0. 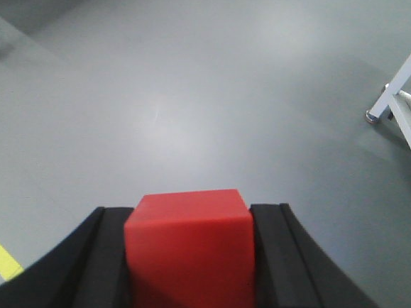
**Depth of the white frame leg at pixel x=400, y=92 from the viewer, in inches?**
About 51.3 inches

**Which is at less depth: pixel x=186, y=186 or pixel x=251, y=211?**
Pixel x=251, y=211

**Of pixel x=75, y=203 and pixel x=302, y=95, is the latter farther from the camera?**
Yes

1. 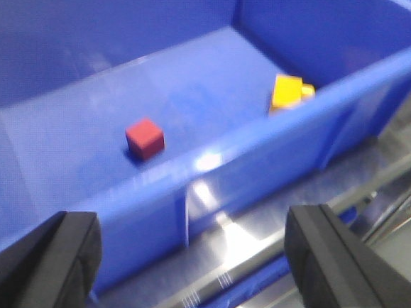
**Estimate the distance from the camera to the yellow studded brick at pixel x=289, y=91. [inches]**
About 18.7 inches

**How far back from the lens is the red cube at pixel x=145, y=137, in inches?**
About 16.6 inches

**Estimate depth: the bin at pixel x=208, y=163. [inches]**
About 10.0 inches

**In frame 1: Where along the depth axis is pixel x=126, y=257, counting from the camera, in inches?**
About 12.6 inches

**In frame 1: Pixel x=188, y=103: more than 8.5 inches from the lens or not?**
Yes

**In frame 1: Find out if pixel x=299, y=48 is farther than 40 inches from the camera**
No

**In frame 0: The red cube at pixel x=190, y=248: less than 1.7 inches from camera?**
No

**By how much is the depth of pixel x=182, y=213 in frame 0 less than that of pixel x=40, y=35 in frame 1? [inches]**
13.3 inches

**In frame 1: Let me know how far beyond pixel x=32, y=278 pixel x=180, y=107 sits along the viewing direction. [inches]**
About 16.4 inches

